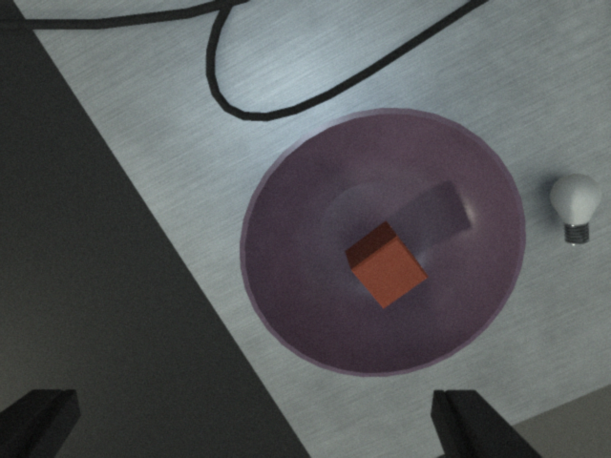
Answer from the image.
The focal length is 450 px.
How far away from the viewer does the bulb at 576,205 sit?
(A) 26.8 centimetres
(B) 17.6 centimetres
A
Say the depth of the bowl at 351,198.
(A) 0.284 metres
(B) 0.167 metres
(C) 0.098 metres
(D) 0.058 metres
A
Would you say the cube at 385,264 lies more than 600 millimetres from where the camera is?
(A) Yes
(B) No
B
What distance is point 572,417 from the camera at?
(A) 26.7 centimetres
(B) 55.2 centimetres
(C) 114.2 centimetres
C
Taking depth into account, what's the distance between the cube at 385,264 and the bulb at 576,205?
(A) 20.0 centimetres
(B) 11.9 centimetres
B
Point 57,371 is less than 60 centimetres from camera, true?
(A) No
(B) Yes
B
